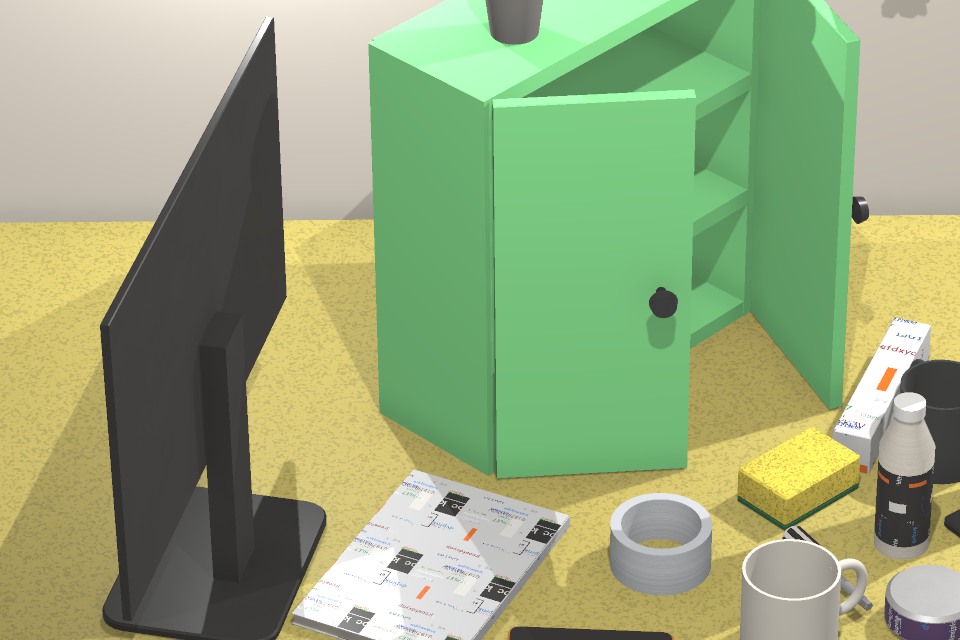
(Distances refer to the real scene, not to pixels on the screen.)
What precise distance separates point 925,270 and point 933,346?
13.8 cm

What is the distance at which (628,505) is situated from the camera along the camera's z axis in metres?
3.853

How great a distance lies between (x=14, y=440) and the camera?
13.216ft

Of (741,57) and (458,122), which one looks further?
(741,57)

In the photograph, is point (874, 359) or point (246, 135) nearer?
point (246, 135)

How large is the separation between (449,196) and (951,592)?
0.597m

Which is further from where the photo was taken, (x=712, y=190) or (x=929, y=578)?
(x=712, y=190)

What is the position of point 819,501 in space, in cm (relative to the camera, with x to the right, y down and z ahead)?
(32.7, 17.5, 391.2)

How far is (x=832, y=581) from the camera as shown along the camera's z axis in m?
3.732

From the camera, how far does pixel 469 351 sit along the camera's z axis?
3907 millimetres

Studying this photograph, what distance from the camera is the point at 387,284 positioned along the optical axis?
395.7 cm

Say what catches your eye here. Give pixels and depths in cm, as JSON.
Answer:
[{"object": "sponge", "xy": [798, 478], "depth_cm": 389.8}, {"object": "bottle", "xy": [905, 481], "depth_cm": 380.5}]

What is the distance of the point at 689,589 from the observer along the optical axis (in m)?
3.823

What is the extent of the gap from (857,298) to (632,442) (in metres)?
0.386

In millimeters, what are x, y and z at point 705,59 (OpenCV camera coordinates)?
(225, -259, 4048)

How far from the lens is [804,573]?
12.328 feet

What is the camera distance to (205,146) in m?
3.618

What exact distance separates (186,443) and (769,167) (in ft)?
2.368
